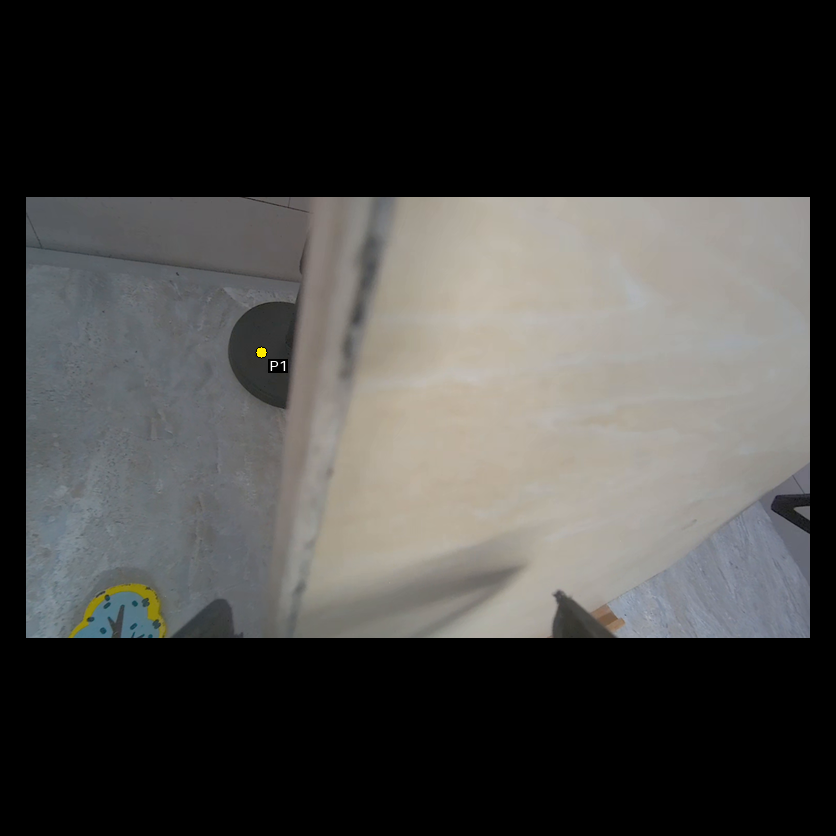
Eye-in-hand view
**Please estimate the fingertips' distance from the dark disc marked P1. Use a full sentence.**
The straight-line distance between the gripper tips and the dark disc marked P1 is 29.0 centimetres.

